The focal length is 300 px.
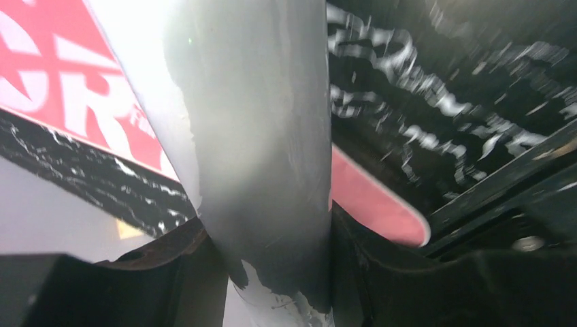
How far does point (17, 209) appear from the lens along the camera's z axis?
422 mm

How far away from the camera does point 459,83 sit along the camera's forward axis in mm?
214

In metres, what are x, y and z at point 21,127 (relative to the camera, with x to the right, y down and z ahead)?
(-0.315, -0.048, 0.351)

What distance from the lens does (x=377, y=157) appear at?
0.266m

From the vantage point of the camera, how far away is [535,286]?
0.031 m

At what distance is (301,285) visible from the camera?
108 millimetres

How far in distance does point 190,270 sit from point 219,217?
17 mm

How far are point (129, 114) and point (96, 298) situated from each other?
27.7cm

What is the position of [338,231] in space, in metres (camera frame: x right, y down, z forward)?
(0.019, 0.022, 0.102)

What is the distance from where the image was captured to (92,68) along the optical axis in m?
0.265

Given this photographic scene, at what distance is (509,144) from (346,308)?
0.222m

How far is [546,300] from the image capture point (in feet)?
0.099

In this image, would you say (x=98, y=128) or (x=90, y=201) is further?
(x=90, y=201)

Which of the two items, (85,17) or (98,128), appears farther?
(98,128)

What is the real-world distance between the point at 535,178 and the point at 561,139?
4.0 centimetres

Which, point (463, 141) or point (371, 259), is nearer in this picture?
point (371, 259)

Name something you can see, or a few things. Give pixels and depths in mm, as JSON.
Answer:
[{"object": "tube", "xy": [258, 136], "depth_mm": 69}, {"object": "cover", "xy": [41, 67], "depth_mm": 277}]

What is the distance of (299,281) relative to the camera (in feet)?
0.348
